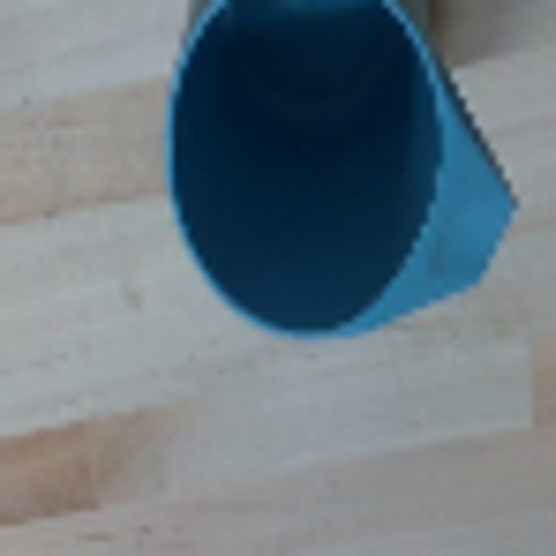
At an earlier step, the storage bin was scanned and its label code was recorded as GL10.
> How far is the surface at x=289, y=244 to the spot located at x=319, y=146 (m)? Leave out the unit.
0.064
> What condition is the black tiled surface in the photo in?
The surface is not black tile; it is light-coloured wood.
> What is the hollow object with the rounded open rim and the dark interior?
It appears to be a blue cup-like container.
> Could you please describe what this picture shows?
The picture shows a blue, hollow, cup-like container with its open end facing the camera, on a light wooden surface.
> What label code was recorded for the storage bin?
GL10
